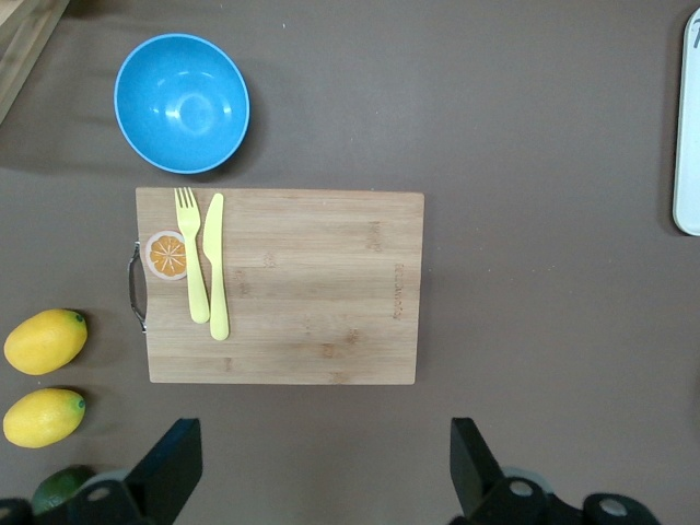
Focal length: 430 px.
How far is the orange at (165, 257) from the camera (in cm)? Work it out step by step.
True size: about 5.6 cm
Edges: (165, 231), (165, 279)
Size in the image = 279 - 231 = 48 px
Depth = focal length * true size / size in the image = 430 * 5.6 / 48 = 50.2 cm
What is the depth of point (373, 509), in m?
0.574
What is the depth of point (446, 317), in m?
0.529
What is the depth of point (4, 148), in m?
0.474
